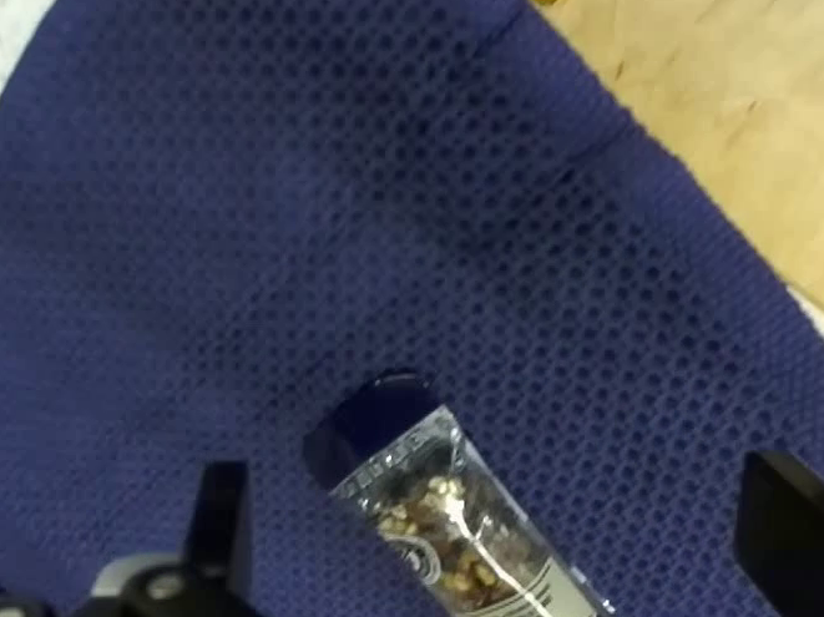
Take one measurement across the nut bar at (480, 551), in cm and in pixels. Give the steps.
Actual span ~ 3.5 cm
Endpoints: (430, 594), (526, 514)
Span in pixels = sqrt((526 - 430)**2 + (594 - 514)**2) = 125 px
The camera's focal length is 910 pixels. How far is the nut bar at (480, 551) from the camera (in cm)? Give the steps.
Depth = focal length * actual span / span in pixels = 910 * 3.5 / 125 = 25.5 cm
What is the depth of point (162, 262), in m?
0.242
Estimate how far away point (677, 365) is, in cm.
21.9
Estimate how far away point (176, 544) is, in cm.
29.3
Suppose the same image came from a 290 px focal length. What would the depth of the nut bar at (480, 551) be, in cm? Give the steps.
Depth = focal length * actual span / span in pixels = 290 * 3.5 / 125 = 8.1 cm
